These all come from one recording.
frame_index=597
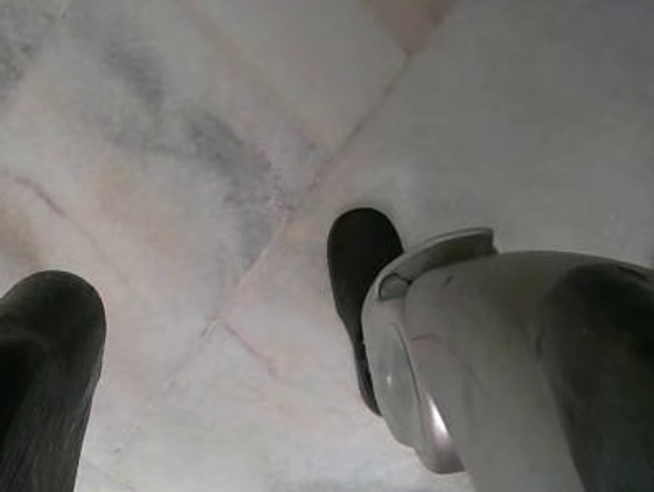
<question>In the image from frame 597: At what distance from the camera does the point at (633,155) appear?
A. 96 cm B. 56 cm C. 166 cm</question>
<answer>B</answer>
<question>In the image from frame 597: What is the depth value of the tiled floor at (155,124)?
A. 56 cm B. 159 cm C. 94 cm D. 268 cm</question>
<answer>A</answer>
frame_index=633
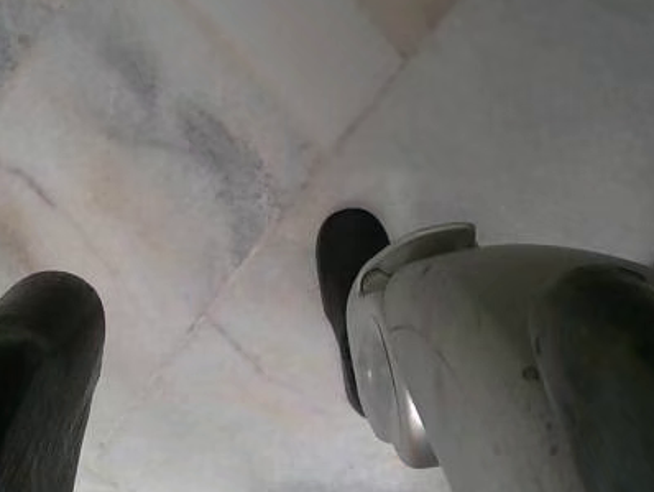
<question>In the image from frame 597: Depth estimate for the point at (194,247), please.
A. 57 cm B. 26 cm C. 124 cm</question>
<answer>A</answer>
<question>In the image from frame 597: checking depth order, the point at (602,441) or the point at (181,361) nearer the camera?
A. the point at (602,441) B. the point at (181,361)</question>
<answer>A</answer>
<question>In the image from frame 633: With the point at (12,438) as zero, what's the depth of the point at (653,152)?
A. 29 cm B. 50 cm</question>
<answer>B</answer>
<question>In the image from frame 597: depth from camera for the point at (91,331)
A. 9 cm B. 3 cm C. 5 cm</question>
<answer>A</answer>
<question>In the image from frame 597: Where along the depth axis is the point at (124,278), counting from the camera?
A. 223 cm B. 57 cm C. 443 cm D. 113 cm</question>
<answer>B</answer>
